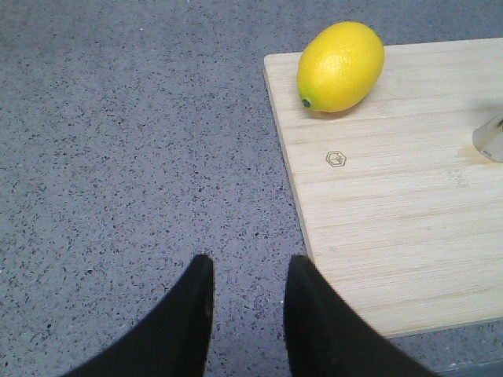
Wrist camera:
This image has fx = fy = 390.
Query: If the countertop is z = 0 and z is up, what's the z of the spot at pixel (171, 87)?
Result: It's 0 centimetres up.
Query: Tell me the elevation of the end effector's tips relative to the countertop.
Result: I'd estimate 17 centimetres.
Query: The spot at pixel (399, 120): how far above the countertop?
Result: It's 2 centimetres up.
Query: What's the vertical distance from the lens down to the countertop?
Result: It's 28 centimetres up.
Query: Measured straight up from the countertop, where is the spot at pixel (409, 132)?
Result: It's 2 centimetres up.
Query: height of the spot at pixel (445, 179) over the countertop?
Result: It's 2 centimetres up.
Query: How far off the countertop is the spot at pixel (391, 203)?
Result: It's 2 centimetres up.
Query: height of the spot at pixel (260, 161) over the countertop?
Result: Its height is 0 centimetres.
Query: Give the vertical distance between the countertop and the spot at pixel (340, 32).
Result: It's 8 centimetres up.
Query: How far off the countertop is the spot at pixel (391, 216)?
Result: It's 2 centimetres up.
